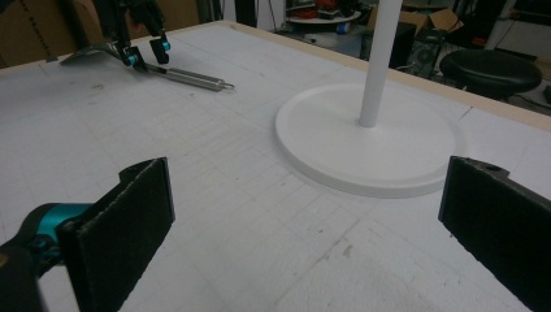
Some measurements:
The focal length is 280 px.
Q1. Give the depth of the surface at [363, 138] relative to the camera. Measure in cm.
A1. It's roughly 29.9 centimetres from the lens.

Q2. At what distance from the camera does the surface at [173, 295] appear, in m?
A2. Maybe 0.185 metres.

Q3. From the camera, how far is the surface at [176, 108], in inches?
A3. Approximately 14.8 inches.

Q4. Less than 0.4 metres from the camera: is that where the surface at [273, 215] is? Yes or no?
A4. yes

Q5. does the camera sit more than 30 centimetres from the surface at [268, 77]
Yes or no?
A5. yes

